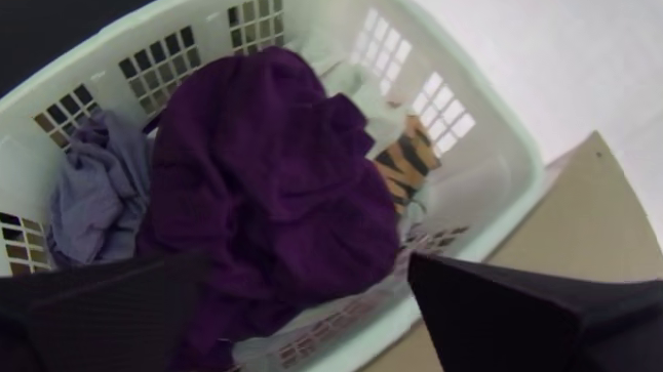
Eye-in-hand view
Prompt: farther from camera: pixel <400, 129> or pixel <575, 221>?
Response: Farther: pixel <400, 129>

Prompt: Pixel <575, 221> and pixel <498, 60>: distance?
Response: About 26.3 cm.

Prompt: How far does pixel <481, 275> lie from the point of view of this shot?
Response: It's about 7.3 cm away.

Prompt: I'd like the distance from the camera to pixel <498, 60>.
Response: Around 45.2 cm.

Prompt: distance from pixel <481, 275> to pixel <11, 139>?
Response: About 46.0 cm.

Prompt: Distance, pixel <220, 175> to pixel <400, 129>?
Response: It comes to 21.5 cm.

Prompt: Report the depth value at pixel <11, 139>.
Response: Looks like 28.3 cm.

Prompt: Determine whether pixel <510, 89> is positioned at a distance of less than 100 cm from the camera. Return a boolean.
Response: true

